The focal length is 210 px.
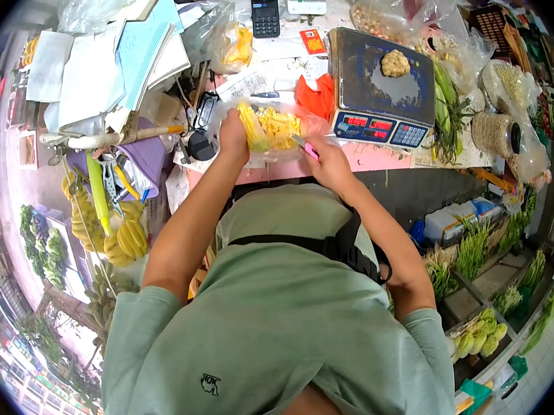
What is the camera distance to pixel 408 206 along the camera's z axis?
1.562 meters

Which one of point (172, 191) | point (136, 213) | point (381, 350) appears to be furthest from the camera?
point (172, 191)

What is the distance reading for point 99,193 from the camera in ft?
1.145

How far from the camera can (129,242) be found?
32.82 inches

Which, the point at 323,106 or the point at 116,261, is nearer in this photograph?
the point at 323,106

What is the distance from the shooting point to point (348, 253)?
0.270 meters

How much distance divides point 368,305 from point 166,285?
305mm

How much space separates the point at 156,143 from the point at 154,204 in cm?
79.0

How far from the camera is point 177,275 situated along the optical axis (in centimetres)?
31.1

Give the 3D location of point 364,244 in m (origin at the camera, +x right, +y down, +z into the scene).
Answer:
(0.144, 0.060, 0.324)

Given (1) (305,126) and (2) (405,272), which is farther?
(1) (305,126)

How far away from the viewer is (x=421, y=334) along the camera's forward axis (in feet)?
0.712

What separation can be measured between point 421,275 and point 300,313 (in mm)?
260

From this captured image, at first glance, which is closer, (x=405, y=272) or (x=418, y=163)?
(x=405, y=272)

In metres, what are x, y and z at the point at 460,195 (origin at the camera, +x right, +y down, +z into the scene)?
(1.845, -0.124, 1.536)

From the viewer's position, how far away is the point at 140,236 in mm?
874

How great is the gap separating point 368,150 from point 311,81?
0.275 meters

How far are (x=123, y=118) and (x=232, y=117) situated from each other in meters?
0.231

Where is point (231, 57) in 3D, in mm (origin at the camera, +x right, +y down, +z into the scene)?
(-109, -361, 411)

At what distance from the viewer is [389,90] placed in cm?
44.1

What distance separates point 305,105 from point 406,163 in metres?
0.426

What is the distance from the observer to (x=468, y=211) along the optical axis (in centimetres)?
149.1

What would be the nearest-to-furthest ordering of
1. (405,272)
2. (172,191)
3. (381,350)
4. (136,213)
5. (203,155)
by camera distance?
1. (381,350)
2. (405,272)
3. (203,155)
4. (136,213)
5. (172,191)
